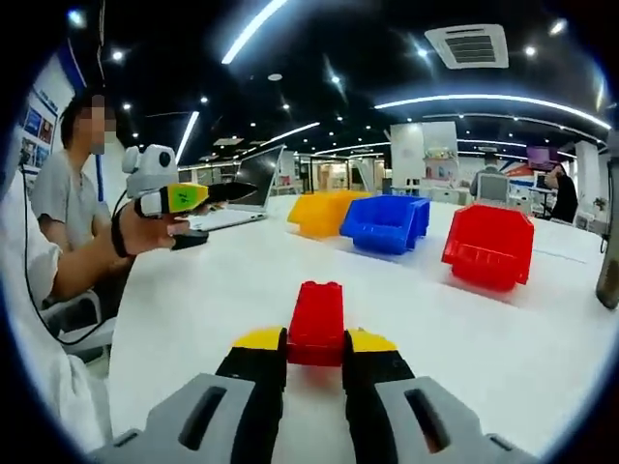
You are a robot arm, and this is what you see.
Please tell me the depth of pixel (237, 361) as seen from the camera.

Around 6.6 cm.

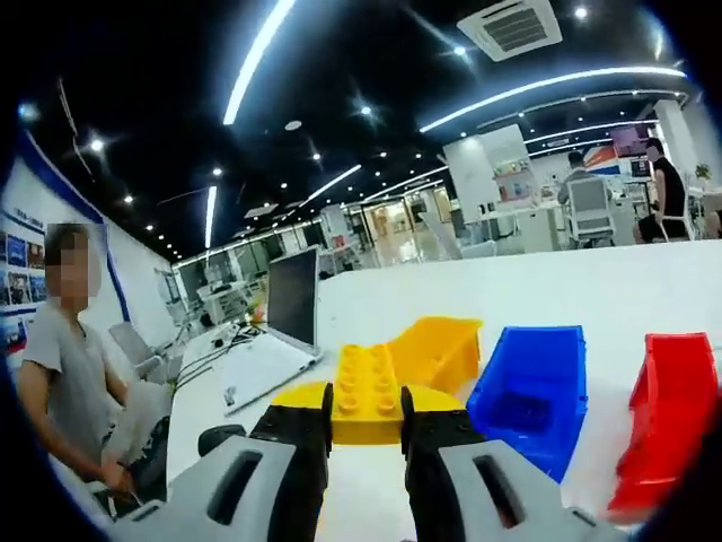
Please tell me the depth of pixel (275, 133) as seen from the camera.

Around 263.6 cm.

